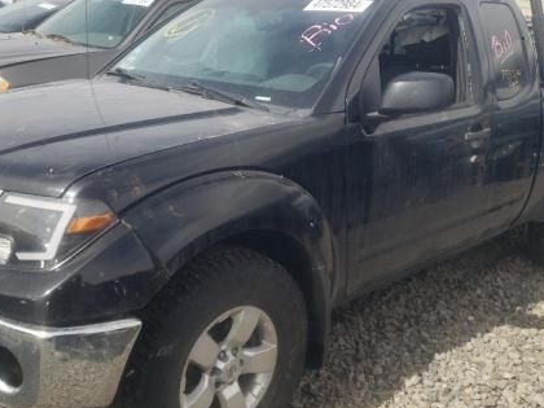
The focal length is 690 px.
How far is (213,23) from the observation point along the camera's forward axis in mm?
3538

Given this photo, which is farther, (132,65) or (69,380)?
(132,65)

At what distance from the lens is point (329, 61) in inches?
116

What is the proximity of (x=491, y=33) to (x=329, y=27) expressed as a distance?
3.71ft

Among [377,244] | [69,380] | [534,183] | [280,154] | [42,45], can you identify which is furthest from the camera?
[42,45]

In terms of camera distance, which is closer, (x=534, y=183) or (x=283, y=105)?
(x=283, y=105)

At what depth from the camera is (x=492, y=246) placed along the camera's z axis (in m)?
5.23

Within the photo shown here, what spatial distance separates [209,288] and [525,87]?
99.2 inches

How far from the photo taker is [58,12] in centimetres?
704

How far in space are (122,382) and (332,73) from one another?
150 centimetres

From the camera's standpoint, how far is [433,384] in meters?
3.27

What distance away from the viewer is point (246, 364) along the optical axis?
2.51 meters

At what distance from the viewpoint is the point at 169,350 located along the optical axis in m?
2.16

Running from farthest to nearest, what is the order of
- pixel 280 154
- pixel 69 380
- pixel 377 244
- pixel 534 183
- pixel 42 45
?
pixel 42 45, pixel 534 183, pixel 377 244, pixel 280 154, pixel 69 380

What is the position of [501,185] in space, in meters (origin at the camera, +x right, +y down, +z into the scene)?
(1.23, -0.10, 3.77)

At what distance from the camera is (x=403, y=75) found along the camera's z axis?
293cm

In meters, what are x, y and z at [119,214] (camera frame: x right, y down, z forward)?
(-0.45, 0.03, 2.04)

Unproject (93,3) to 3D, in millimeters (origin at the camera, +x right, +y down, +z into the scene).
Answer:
(-1764, -1989, 6755)

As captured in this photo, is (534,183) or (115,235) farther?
(534,183)

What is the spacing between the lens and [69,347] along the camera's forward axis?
6.48 ft

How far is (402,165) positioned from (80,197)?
1548 mm

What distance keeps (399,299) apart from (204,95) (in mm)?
1855

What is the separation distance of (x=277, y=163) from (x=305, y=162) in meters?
0.14
